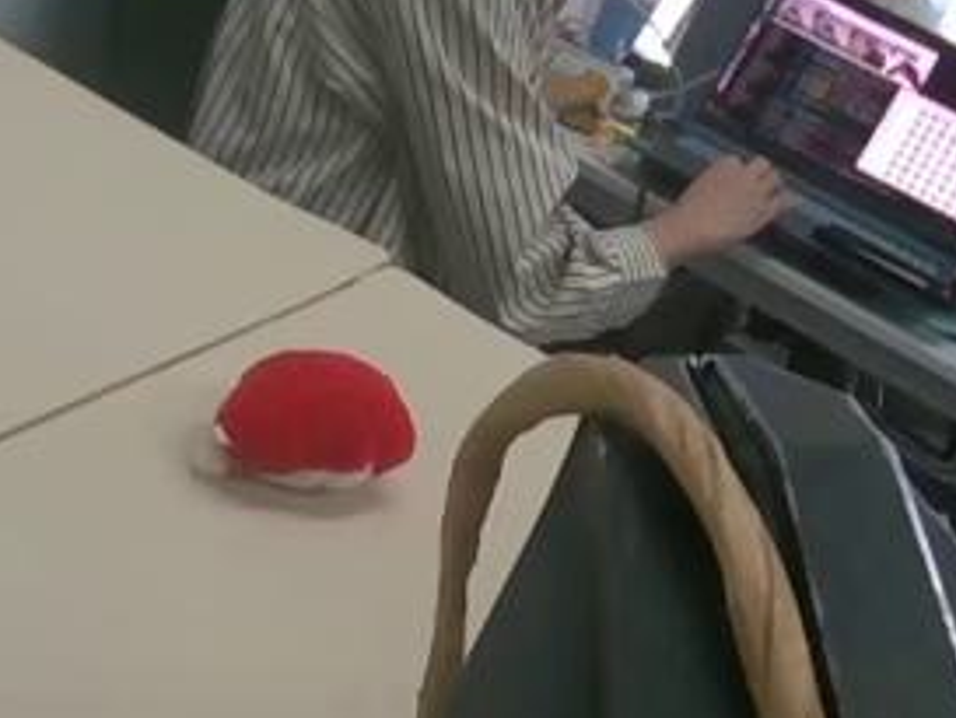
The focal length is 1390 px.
Q: Does the red toy surpass 4 inches in width? (yes/no)
A: no
Q: I'd like the real length of the red toy, please. No need to be exact. Tell me briefly.
A: Around 3 inches, longest side.
Q: What depth would a depth sensor at the camera report for the red toy? No need to be exact. Tell me briefly.
A: 19 inches, roughly.
